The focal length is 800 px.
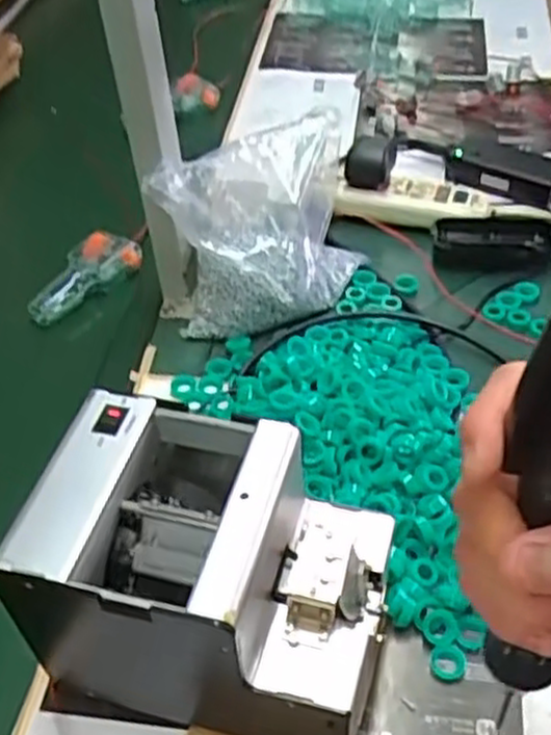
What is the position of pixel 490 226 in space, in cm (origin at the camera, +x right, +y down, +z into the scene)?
(20.3, -13.1, 77.5)

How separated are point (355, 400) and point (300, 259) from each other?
0.15 meters

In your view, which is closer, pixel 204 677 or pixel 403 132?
pixel 204 677

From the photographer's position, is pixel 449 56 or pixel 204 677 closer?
pixel 204 677

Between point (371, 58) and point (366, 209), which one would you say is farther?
point (371, 58)

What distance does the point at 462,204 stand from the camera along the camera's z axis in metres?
0.80

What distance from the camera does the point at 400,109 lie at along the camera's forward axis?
0.95m

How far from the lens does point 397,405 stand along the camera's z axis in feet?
2.00

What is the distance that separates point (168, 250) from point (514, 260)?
0.32 meters

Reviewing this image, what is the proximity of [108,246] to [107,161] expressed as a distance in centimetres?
20.1

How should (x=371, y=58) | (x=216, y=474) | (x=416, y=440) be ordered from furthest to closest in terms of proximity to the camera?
(x=371, y=58) → (x=416, y=440) → (x=216, y=474)

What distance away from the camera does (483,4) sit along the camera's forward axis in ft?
3.71

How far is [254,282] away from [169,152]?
119 millimetres

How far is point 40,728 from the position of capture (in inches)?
18.09

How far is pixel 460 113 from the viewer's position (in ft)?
3.13

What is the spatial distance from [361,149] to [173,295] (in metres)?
0.23

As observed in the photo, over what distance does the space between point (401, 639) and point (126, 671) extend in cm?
17.7

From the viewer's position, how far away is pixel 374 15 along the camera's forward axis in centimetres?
114.9

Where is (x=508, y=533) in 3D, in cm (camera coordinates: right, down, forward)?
(7.6, 5.4, 25.6)

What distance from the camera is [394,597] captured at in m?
0.50

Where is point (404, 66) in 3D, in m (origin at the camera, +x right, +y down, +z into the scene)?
(0.160, -0.367, 1.040)

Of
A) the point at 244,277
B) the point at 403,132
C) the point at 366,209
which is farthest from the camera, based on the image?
the point at 403,132

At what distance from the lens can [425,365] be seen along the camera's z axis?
658 millimetres
